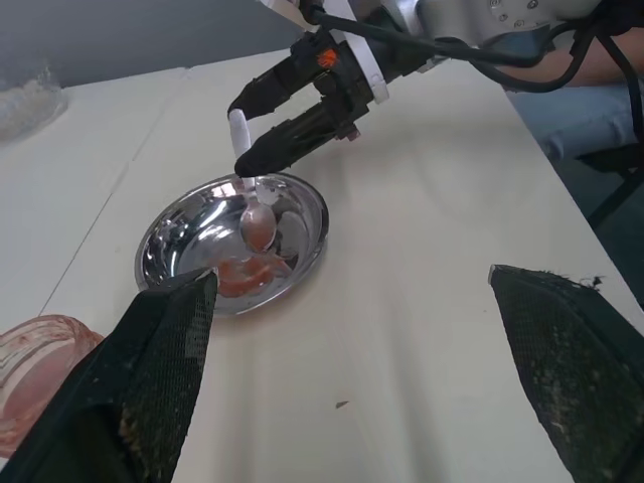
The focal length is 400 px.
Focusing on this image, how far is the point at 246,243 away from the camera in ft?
0.961

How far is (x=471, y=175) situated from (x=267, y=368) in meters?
0.206

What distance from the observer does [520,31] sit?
23.1 centimetres

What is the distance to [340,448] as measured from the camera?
0.627 feet

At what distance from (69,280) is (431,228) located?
27.9 cm

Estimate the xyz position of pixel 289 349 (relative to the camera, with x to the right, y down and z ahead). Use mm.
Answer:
(-19, 61, 232)

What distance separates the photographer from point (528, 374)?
0.085 meters

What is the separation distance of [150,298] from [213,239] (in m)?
0.233

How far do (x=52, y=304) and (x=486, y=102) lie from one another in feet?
1.322

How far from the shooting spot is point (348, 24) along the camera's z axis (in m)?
0.223

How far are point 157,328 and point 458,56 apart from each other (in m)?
0.231

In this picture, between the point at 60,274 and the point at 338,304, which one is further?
the point at 60,274

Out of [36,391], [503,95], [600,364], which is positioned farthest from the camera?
[503,95]

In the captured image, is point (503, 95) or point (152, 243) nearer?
point (152, 243)

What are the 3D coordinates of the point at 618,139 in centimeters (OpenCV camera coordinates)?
(58.4, -20.8, 77.2)

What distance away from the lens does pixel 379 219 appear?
288 mm

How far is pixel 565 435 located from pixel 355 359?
0.153 metres

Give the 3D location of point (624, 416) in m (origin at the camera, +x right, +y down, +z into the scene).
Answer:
(0.046, 0.026, 0.059)

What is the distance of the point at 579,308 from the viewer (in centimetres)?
7.0

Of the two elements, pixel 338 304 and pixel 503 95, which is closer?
pixel 338 304

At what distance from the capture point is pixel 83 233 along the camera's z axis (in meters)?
0.348

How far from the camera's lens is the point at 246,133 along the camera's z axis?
0.305m

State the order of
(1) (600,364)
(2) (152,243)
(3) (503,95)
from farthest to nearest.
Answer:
(3) (503,95), (2) (152,243), (1) (600,364)
